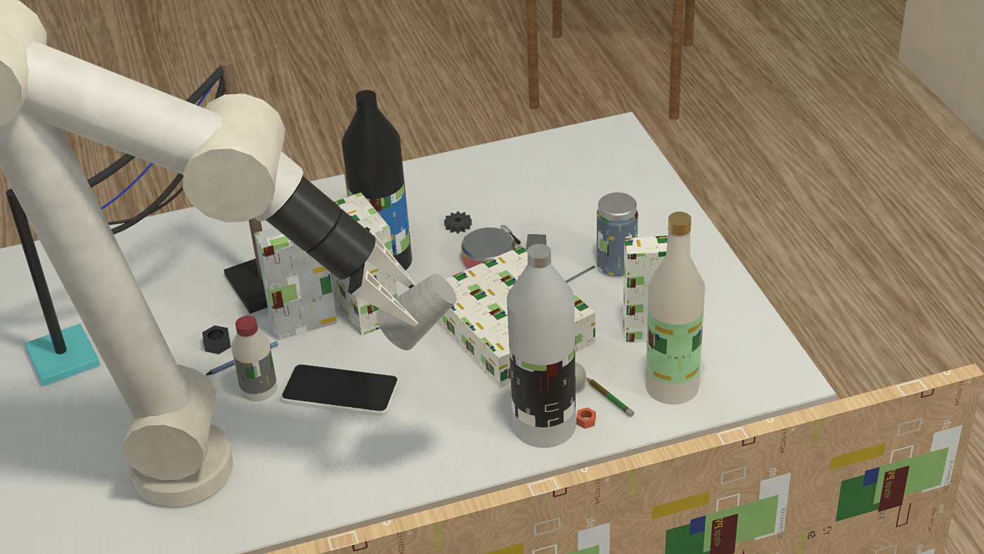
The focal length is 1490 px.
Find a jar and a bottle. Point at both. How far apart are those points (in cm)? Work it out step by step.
Jar: pixel (614, 230), depth ≈ 226.1 cm
Bottle: pixel (378, 170), depth ≈ 221.7 cm
Gap across the image ≈ 36.6 cm
Depth gap = 226.1 - 221.7 = 4.4 cm
Distance = √(gap across the image² + depth gap²) = √(36.6² + 4.4²) = 36.9 cm
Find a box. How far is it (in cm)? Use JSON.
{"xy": [294, 286], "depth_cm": 219.4}
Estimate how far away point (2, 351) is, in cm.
225.1
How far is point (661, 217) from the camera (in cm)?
243.5
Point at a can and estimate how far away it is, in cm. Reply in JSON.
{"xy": [485, 245], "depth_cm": 234.2}
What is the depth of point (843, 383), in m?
3.179
